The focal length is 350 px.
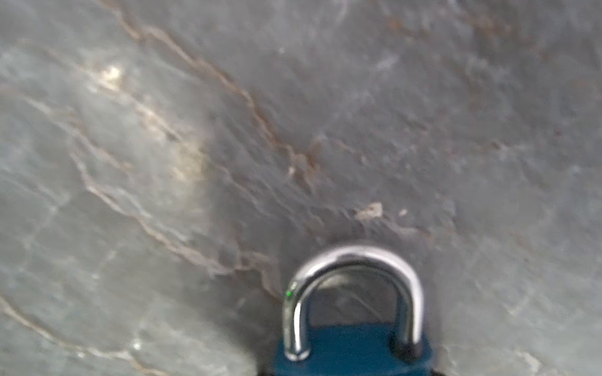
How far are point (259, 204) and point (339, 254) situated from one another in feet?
0.068

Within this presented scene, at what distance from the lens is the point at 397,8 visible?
0.196 feet

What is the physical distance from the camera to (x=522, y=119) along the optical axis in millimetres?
67

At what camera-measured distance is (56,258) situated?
0.268 feet

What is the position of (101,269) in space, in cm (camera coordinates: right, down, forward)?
(-4.3, 1.7, 8.3)

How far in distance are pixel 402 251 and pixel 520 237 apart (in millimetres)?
28

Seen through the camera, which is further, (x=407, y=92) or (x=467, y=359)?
(x=467, y=359)

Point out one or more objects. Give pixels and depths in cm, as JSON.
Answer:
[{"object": "shiny silver shackle", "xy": [349, 256], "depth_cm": 7.9}]

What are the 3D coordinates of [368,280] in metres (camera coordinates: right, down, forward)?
(0.017, 0.021, 0.084)

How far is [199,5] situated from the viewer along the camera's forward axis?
0.199ft

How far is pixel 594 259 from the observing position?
81 mm

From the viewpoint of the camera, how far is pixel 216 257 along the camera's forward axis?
0.081 metres

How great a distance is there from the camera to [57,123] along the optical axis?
6.9 centimetres

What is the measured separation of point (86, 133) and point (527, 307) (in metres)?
0.109

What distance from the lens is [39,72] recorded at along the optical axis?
0.216 ft

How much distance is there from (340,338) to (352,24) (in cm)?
6.7

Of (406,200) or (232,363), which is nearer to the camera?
(406,200)

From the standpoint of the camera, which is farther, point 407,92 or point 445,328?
point 445,328
